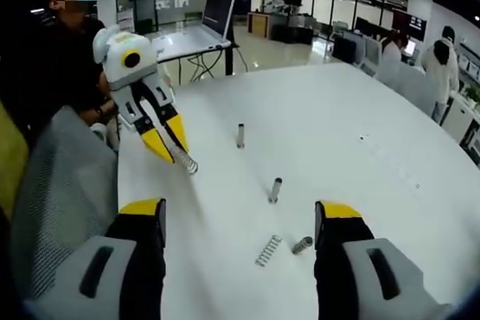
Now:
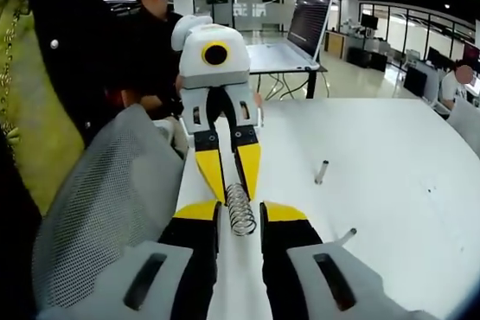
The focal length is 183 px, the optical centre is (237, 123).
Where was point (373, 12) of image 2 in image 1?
out of view
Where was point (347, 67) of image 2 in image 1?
[272, 44]
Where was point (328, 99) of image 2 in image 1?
[247, 73]
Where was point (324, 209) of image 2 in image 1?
[251, 168]
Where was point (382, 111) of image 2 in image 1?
[303, 76]
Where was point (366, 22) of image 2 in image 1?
[289, 0]
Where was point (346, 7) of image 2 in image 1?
out of view
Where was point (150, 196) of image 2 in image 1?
[94, 189]
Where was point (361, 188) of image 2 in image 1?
[286, 143]
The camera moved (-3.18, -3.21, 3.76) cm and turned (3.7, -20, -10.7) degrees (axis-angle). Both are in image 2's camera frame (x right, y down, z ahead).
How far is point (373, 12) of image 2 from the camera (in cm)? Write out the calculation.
Same point in image 1: out of view, so can't triangulate
Depth: about 390.6 cm
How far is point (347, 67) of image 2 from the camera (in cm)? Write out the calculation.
Same point in image 1: (272, 44)
Lens distortion: too large to triangulate
Depth: about 370.5 cm
